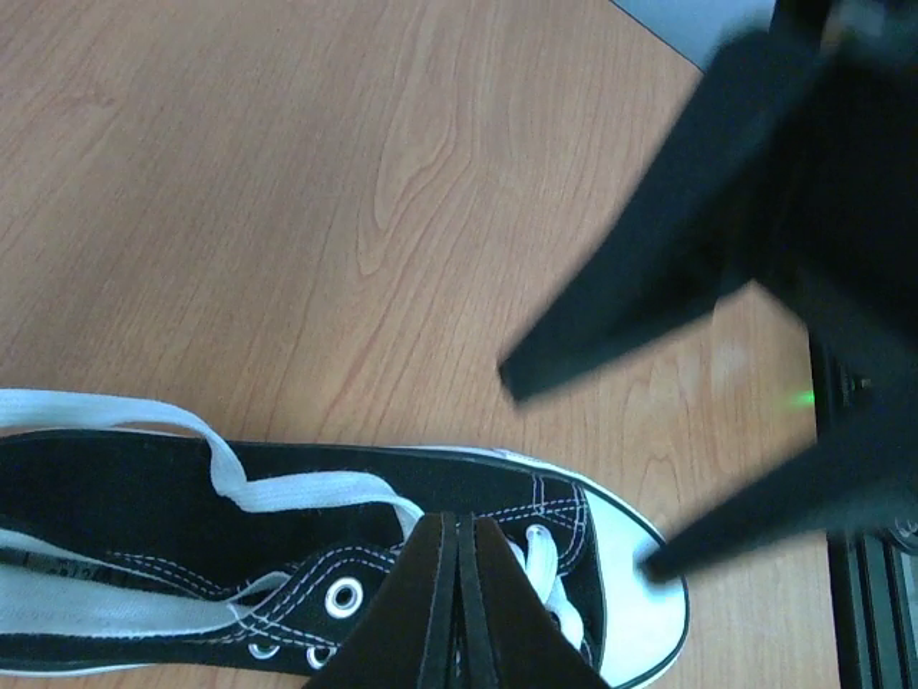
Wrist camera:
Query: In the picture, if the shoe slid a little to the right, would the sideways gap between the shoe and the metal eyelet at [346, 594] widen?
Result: No
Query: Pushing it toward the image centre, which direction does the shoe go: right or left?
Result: Right
